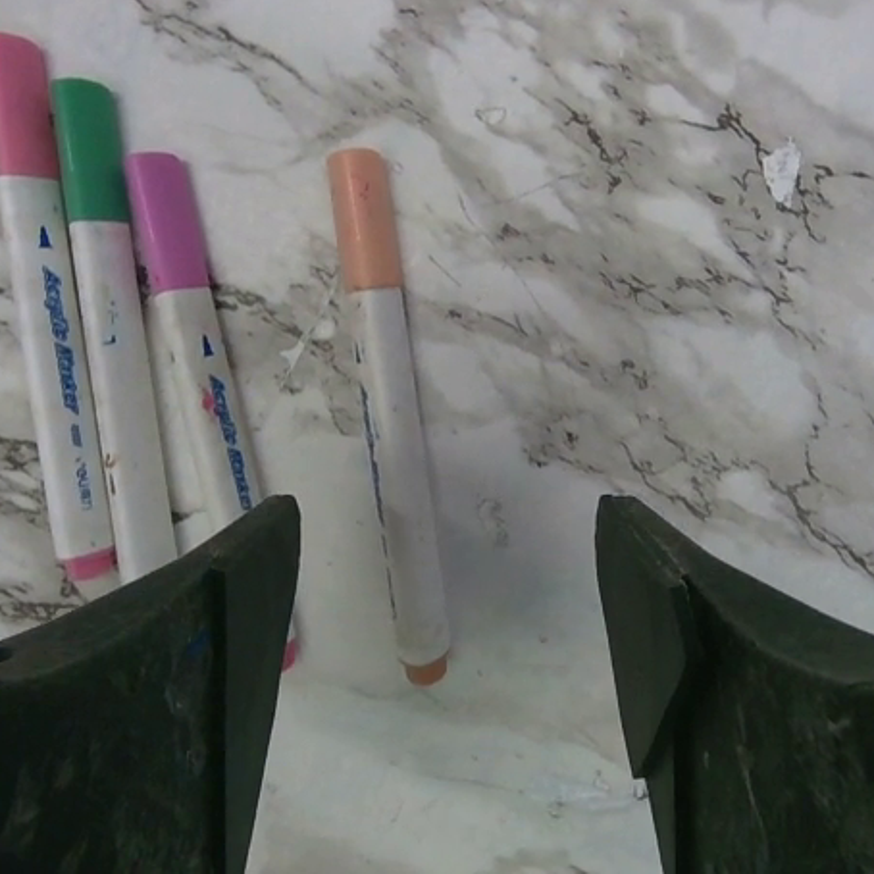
Query: Let's figure out how wide the teal cap at (x=83, y=104) is. [inches] Number only.
Result: 0.5
Query: I need the length of the teal cap at (x=83, y=104). [inches] Number only.
Result: 1.2
Query: Compute the depth of the magenta cap at (x=10, y=60) in camera coordinates. [inches] Number only.
Result: 6.4
Query: Need depth of the teal cap at (x=83, y=104) from the camera. [inches] Number only.
Result: 6.5
